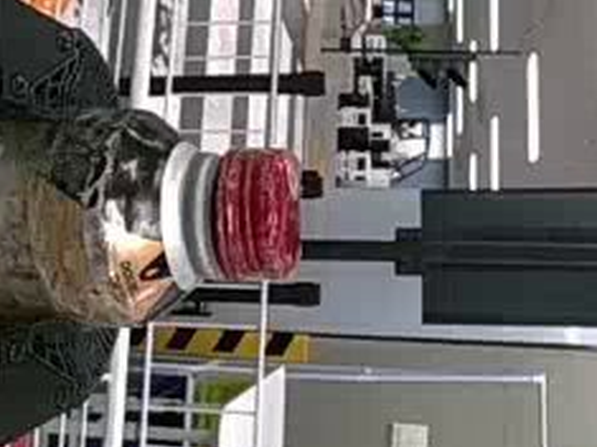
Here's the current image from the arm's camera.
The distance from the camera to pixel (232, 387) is 1.7 m.
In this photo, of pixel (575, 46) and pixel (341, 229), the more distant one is pixel (575, 46).
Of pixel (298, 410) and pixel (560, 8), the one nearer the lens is pixel (298, 410).
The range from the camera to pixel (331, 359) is 2.0 m.
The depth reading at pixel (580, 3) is 4.6 m.
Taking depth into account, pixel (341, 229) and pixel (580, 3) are 3.9 m apart.
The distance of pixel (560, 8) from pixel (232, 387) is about 5.0 m.
